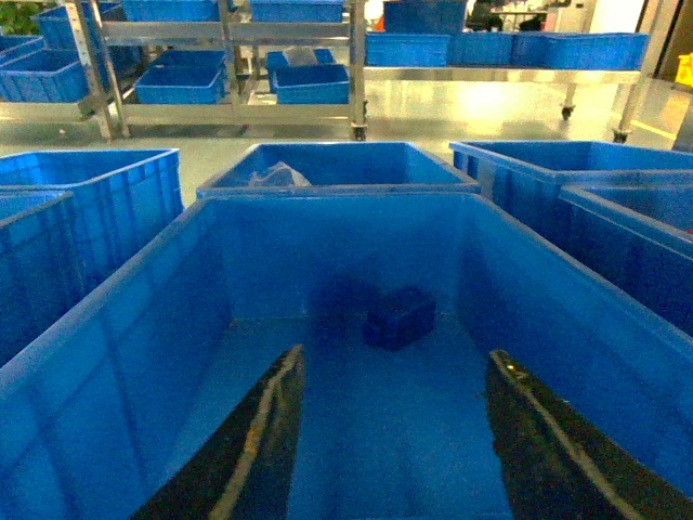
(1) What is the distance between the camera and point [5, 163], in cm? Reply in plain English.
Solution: In camera coordinates, point [5, 163] has a depth of 83 centimeters.
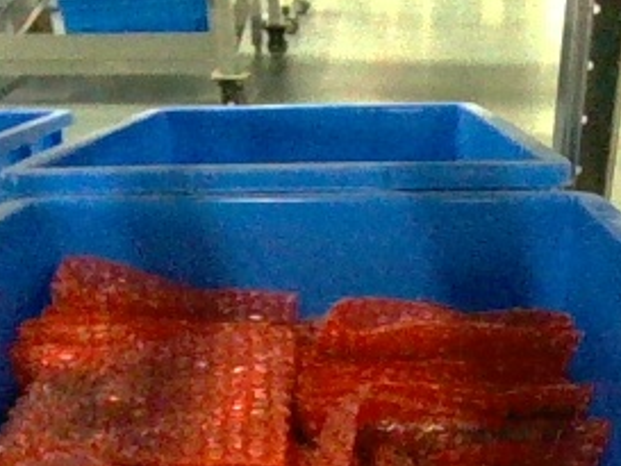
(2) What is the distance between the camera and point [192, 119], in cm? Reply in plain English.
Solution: In camera coordinates, point [192, 119] has a depth of 101 centimeters.
